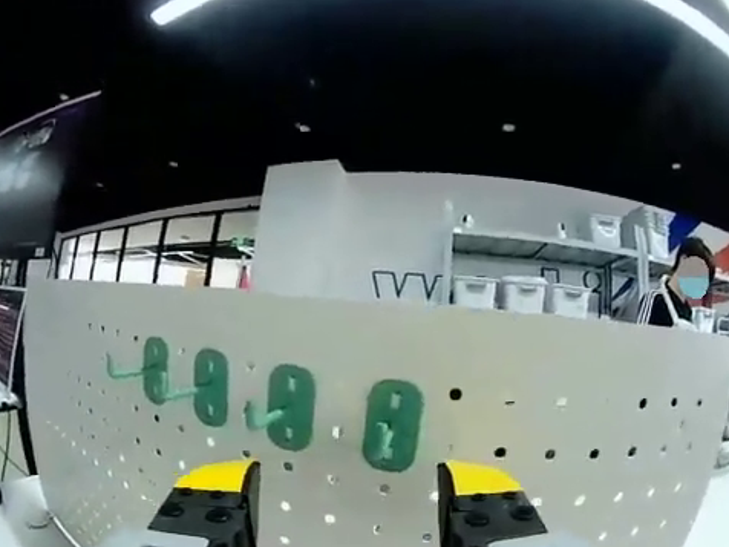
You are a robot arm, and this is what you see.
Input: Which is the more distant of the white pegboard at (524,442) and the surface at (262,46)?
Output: The surface at (262,46) is further away.
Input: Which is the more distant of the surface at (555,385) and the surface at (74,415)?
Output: The surface at (74,415) is further away.
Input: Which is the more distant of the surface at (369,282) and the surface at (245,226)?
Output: The surface at (245,226) is further away.
